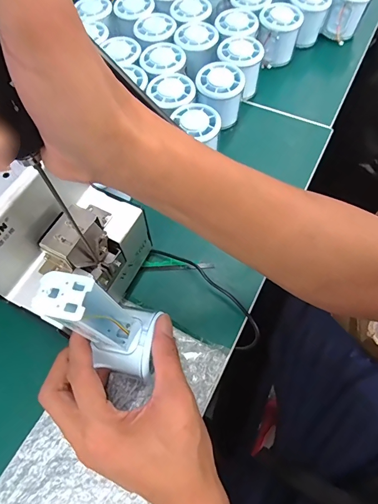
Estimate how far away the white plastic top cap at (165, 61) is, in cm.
44.0
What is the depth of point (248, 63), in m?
0.43
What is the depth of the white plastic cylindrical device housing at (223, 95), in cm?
44.4
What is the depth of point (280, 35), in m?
0.47
